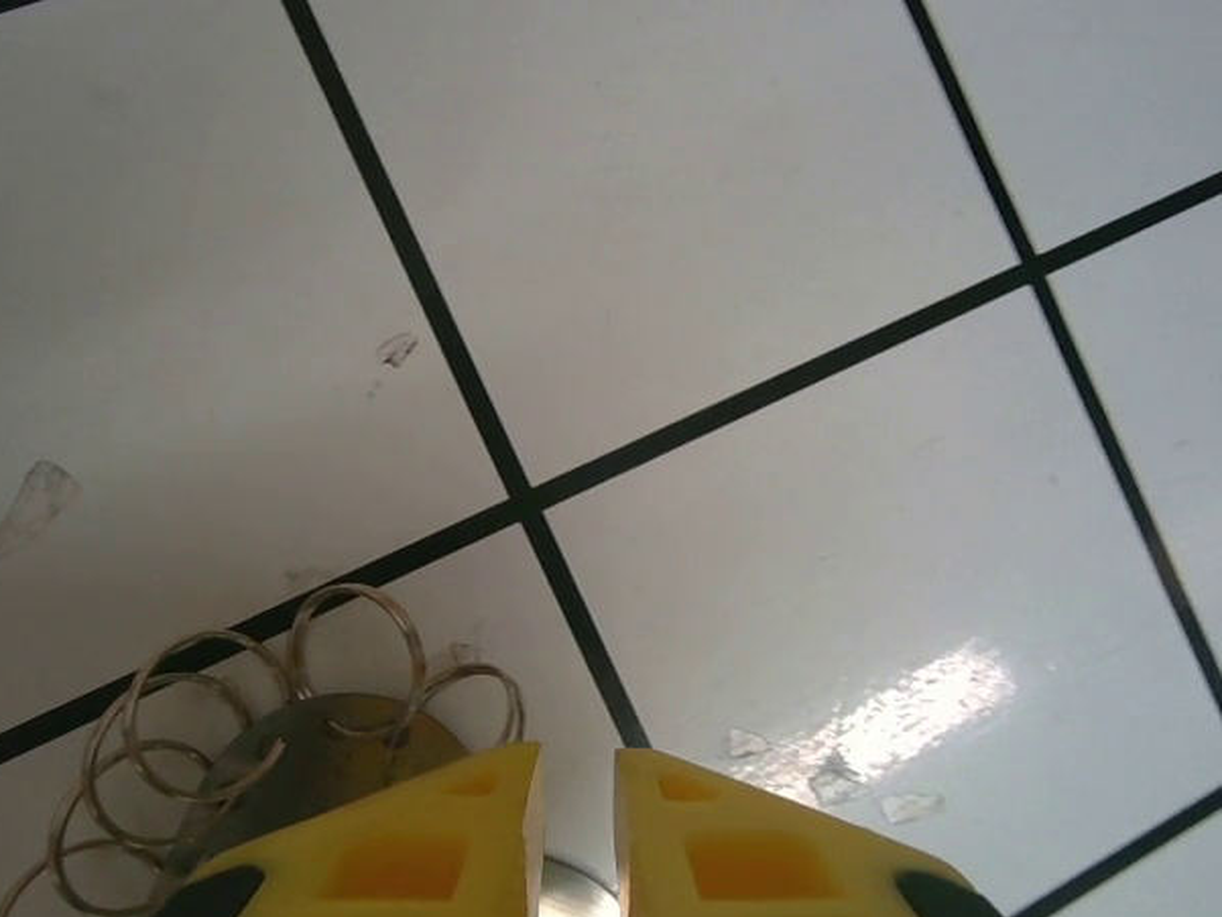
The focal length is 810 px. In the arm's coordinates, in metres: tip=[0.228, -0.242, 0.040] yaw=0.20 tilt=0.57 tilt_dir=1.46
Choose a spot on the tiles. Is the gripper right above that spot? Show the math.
Tiles: at (33, 499)
Where the gripper would land: (540, 728)
Offset right in the image ≈ -0.073 m
Offset up in the image ≈ 0.035 m
Image right, in the arm's axes = (cos(yaw), sin(yaw)) = (cos(0.20), sin(0.20)) = (0.980, 0.199)
Image up, in the arm's axes = (-sin(yaw), cos(yaw)) = (-0.199, 0.980)
Move = offset right × image right + offset up × image up = -0.073 × (0.980, 0.199) + 0.035 × (-0.199, 0.980) = (-0.079, 0.020) m
New position = tip + move = (0.228, -0.242) + (-0.079, 0.020) = (0.149, -0.222) m
Distance to move = √((-0.079)² + 0.020²) = 0.081 m
Lined up (within 0.02 m)? 0.081 ≥ 0.02, so no
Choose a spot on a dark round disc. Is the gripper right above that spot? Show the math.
Dark round disc: at (322, 747)
Where the gripper would land: (540, 728)
Offset right in the image ≈ -0.033 m
Offset up in the image ≈ -0.001 m
Image right, in the arm's axes = (cos(yaw), sin(yaw)) = (cos(0.20), sin(0.20)) = (0.980, 0.199)
Image up, in the arm's axes = (-sin(yaw), cos(yaw)) = (-0.199, 0.980)
Move = offset right × image right + offset up × image up = -0.033 × (0.980, 0.199) + (-0.001) × (-0.199, 0.980) = (-0.032, -0.008) m
New position = tip + move = (0.228, -0.242) + (-0.032, -0.008) = (0.196, -0.250) m
Distance to move = √((-0.032)² + (-0.008)²) = 0.033 m
Lined up (within 0.02 m)? 0.033 ≥ 0.02, so no
